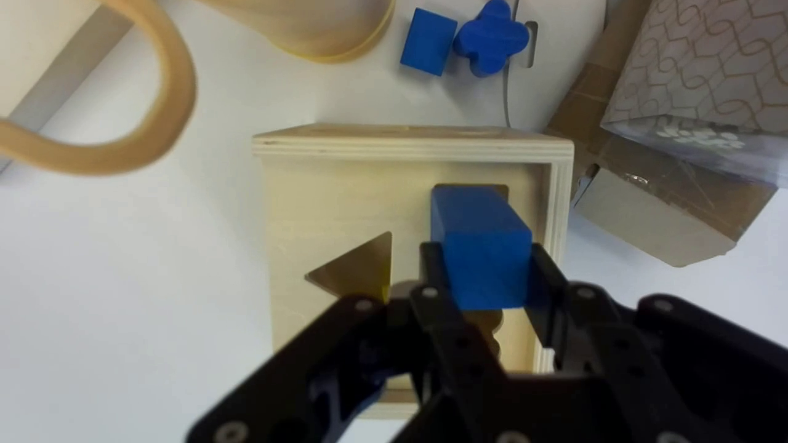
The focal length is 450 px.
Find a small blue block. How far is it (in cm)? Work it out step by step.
Location: (429, 42)
Opposite edges: (407, 35), (450, 49)
Apparent span = √((450 - 407)² + (49 - 35)²) = 45 px
Actual span ≈ 3.0 cm
Depth = focal length · actual span / apparent span = 450 · 3.0 / 45 = 30.0 cm
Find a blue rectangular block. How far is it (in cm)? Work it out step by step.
Location: (475, 213)
Opposite edges: (442, 247), (530, 247)
Apparent span = 530 - 442 = 88 px
Actual span ≈ 3.0 cm
Depth = focal length · actual span / apparent span = 450 · 3.0 / 88 = 15.3 cm
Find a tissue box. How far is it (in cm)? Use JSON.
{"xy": [708, 67], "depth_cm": 19.7}
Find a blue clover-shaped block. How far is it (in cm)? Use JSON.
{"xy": [492, 37], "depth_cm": 27.8}
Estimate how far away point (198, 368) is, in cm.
37.7
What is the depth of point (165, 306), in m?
0.362
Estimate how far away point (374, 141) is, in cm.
19.1
